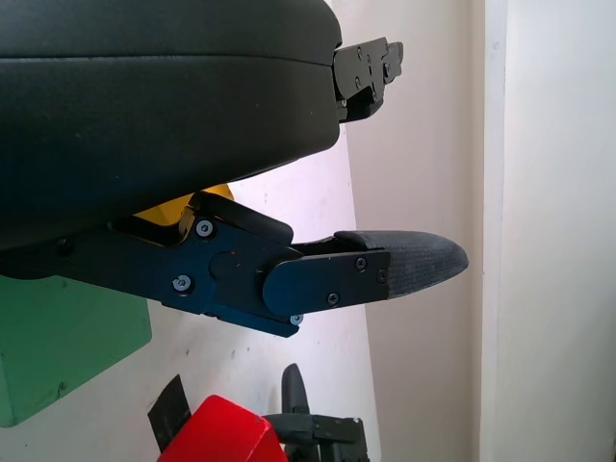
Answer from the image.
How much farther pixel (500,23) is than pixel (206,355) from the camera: 0.246 meters.
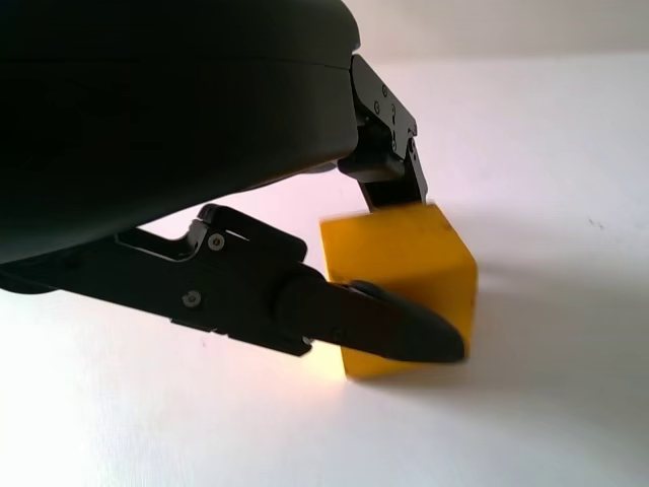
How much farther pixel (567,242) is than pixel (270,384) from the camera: 0.049 meters.
